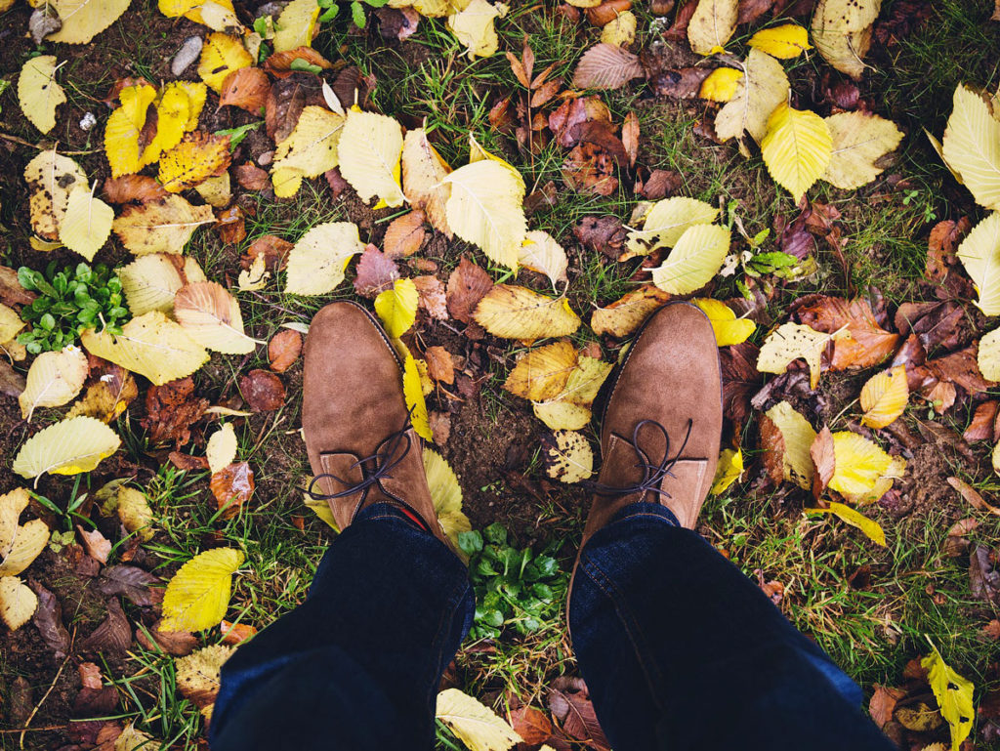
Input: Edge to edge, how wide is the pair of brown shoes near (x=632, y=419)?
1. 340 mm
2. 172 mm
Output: 1. 340 mm
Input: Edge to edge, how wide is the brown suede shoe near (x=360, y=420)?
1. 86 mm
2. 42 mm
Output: 1. 86 mm
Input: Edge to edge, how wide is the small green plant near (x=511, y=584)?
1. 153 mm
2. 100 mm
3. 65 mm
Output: 2. 100 mm
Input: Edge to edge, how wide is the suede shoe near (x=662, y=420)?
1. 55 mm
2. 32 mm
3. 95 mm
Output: 3. 95 mm
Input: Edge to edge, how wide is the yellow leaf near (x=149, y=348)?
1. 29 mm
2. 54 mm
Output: 2. 54 mm
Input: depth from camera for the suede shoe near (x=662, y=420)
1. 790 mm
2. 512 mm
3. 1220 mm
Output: 2. 512 mm
